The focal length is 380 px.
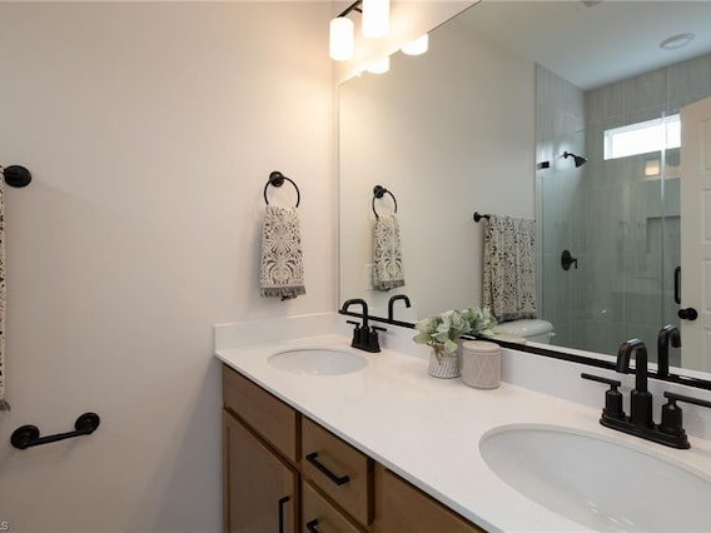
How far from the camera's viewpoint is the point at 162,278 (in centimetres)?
135

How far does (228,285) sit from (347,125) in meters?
0.89

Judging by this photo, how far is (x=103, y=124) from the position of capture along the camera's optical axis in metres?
1.24

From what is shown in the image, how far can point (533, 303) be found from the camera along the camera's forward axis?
1.13m

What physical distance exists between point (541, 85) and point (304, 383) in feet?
3.70

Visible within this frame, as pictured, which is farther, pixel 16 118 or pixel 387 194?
pixel 387 194

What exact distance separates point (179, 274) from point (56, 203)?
413 millimetres

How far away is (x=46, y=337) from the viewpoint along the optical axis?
1159 millimetres

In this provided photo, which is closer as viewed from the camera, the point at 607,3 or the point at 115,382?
the point at 607,3

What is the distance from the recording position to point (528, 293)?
1.14 meters

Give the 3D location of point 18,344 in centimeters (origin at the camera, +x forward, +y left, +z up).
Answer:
(112, 98, -23)

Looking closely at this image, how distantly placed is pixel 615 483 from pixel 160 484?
138 cm

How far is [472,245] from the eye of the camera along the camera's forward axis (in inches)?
51.8

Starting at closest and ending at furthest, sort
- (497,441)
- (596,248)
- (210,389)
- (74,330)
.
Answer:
(497,441) → (596,248) → (74,330) → (210,389)

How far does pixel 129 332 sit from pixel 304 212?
0.81 m

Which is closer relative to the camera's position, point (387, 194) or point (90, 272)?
point (90, 272)

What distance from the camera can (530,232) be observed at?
1.14 metres

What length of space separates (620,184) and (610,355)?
43 cm

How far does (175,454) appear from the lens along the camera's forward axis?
4.55ft

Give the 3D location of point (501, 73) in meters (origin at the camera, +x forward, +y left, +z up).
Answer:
(1.27, -0.48, 0.64)

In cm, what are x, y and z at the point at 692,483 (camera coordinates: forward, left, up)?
(66, -58, -37)

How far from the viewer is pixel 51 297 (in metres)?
1.17

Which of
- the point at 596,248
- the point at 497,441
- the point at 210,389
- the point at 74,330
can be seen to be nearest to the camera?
the point at 497,441
